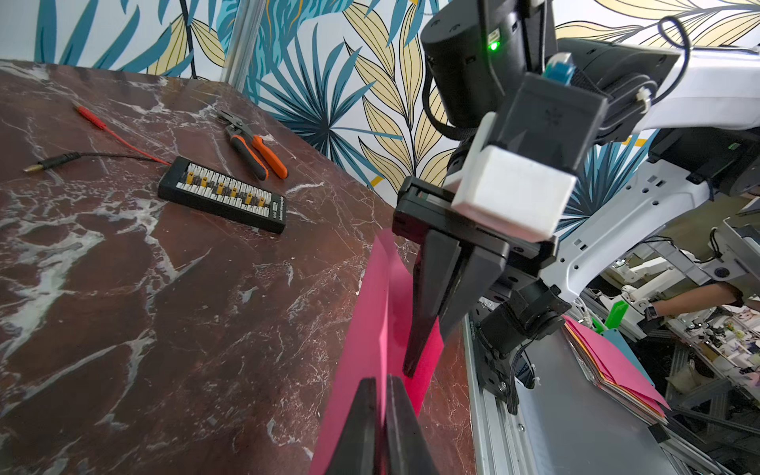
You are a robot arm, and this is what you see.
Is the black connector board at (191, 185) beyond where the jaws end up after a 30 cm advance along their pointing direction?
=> nope
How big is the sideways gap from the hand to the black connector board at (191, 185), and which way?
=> 22.9 cm left
